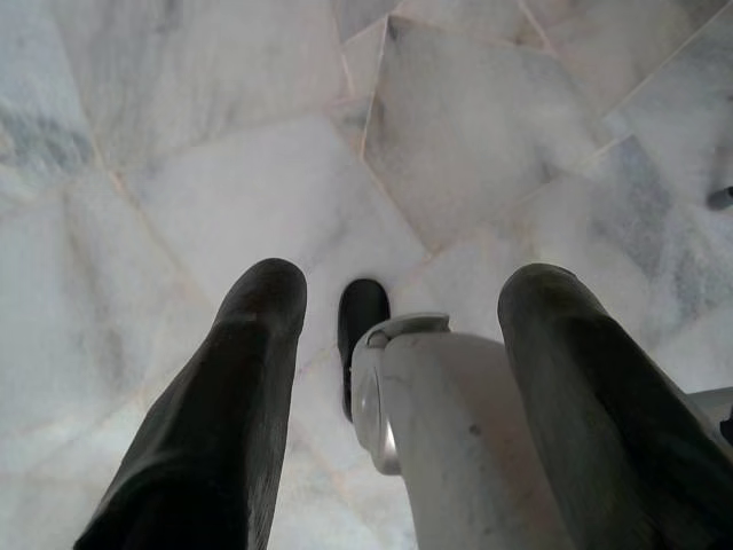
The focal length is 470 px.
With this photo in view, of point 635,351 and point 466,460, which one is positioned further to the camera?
point 466,460

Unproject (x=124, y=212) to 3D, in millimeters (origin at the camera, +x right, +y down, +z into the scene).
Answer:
(-338, -88, 648)

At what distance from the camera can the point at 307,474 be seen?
640 millimetres

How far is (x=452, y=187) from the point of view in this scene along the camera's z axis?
65.5 cm

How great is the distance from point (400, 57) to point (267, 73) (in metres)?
0.189

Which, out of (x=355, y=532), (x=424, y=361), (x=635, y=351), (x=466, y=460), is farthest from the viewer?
(x=355, y=532)

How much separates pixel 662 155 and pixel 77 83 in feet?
2.751

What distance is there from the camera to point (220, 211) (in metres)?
0.648

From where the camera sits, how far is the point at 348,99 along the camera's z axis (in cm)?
65.6

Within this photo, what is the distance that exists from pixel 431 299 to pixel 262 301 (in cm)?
57.5

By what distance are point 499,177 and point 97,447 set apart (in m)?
0.672

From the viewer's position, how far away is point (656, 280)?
66.3cm

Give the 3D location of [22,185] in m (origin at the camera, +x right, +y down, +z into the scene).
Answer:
(-0.481, -0.127, 0.649)

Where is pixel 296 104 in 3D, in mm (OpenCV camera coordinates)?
(-100, -241, 655)

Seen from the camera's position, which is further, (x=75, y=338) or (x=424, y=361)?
(x=75, y=338)

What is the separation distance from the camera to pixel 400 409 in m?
0.191

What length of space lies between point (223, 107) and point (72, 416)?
47.6 cm

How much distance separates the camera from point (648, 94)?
66.7 cm

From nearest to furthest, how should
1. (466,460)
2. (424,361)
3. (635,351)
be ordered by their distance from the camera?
(635,351) < (466,460) < (424,361)

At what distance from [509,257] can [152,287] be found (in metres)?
0.497

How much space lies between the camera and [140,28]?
2.158 ft

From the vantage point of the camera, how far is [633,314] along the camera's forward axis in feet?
2.168

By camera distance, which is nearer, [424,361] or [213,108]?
[424,361]
